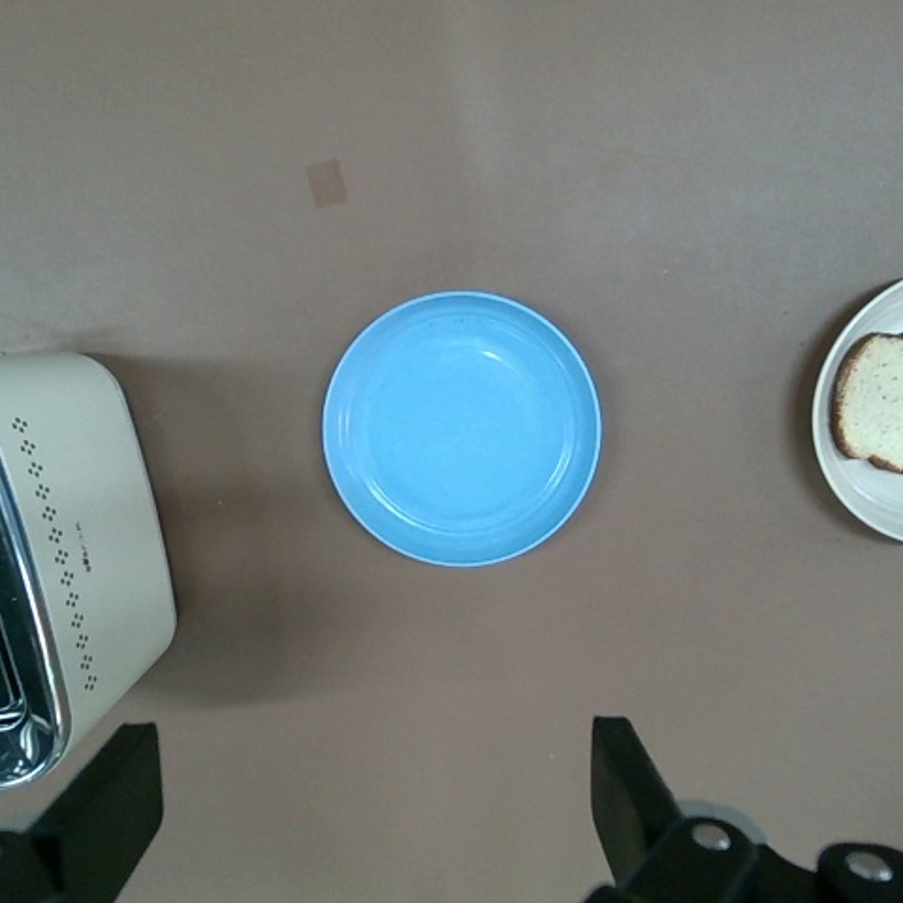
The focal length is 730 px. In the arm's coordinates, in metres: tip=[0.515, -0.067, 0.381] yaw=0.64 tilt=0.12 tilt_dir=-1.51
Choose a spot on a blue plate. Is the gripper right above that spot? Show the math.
Blue plate: pixel (461, 424)
Going straight down, the gripper lands at: (447, 447)
Error right in the picture ≈ 0.010 m
Error up in the picture ≈ 0.017 m
Picture right, in the arm's axes = (cos(yaw), sin(yaw)) = (cos(0.64), sin(0.64)) = (0.802, 0.597)
Picture up, in the arm's axes = (-sin(yaw), cos(yaw)) = (-0.597, 0.802)
Move = error right × picture right + error up × picture up = 0.010 × (0.802, 0.597) + 0.017 × (-0.597, 0.802) = (-0.002, 0.020) m
Goal = tip + move = (0.515, -0.067) + (-0.002, 0.020) = (0.513, -0.047) m
Length of the move = √((-0.002)² + 0.020²) = 0.02010 m
Lined up (within 0.02 m)? 0.02010 ≥ 0.02, so no
